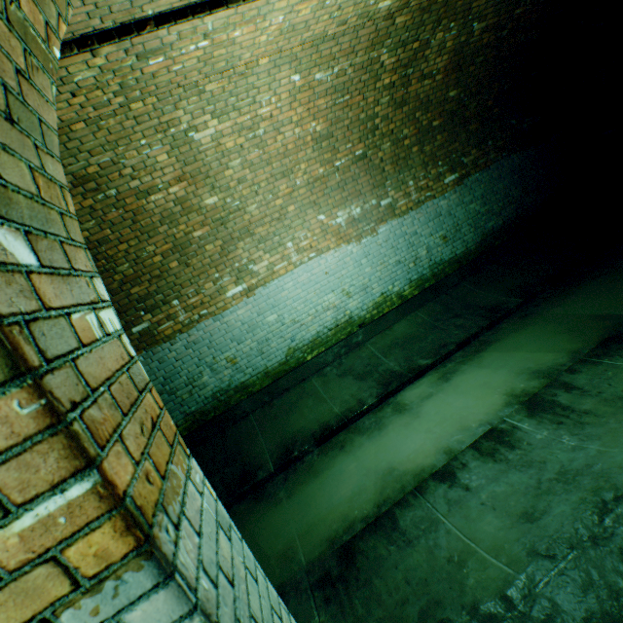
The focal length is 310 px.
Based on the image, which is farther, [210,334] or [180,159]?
[210,334]

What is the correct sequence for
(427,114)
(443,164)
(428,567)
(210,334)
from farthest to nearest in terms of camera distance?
(443,164) → (427,114) → (210,334) → (428,567)

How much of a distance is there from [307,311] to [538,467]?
404 cm

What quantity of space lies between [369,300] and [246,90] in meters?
3.98

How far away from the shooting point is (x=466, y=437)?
11.5 ft

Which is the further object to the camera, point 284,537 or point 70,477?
point 284,537

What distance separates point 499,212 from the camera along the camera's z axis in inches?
276

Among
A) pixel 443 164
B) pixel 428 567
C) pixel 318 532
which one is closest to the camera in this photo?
pixel 428 567

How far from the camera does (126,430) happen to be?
2.29 feet

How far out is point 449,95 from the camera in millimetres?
5910

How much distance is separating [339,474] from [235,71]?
4.99 meters

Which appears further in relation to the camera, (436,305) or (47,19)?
(436,305)

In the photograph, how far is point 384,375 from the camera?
5.27 m

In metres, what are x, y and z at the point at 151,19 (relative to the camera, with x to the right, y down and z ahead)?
(-1.28, -2.34, 2.50)

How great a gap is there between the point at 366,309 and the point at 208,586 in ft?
18.8

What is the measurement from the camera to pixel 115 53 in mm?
2521

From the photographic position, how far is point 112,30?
2.43 meters

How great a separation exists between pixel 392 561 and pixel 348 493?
3.52 feet

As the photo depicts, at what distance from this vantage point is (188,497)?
0.85m

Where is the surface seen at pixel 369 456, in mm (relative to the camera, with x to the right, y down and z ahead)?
(732, 1827, 3938)

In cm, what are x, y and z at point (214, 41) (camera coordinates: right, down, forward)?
(-91, -253, 292)

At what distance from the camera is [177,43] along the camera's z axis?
2.73 m

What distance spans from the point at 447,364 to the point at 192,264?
14.6ft
